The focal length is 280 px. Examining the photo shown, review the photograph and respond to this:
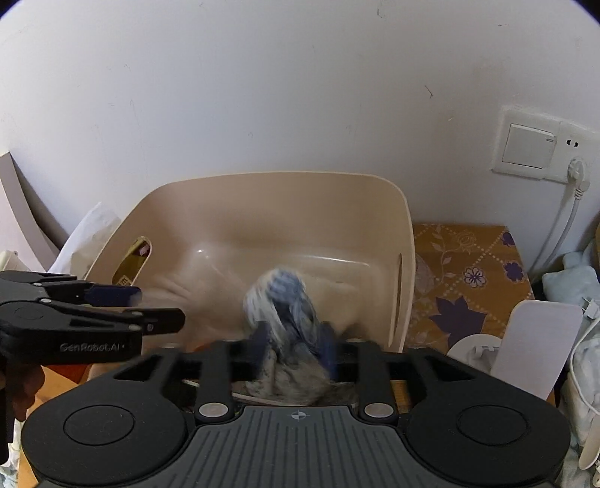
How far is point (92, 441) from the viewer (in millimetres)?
38

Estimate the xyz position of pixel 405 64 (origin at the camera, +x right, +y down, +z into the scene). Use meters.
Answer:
(0.102, -0.186, 0.197)

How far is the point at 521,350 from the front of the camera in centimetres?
13.1

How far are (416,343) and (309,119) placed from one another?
24.8 centimetres

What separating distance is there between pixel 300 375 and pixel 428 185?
280mm

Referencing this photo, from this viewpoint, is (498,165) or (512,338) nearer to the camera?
(512,338)

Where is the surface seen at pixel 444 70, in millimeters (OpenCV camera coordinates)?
(140, -185, 189)

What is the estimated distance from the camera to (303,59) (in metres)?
0.21

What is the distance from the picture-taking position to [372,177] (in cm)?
23.3

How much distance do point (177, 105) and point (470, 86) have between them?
31.0 cm

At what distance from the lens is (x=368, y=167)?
29.7 cm

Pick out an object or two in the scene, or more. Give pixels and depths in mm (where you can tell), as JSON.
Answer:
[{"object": "patterned orange box", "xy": [468, 278], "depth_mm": 278}, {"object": "white stand", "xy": [525, 338], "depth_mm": 128}, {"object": "wall socket", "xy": [536, 150]}]

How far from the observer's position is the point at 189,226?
34.9 centimetres

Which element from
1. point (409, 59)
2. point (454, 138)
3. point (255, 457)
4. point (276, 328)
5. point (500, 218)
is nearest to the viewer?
point (255, 457)

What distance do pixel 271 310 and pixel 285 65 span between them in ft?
0.76

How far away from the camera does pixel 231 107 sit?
0.26 metres

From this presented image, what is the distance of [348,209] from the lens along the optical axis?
270 millimetres
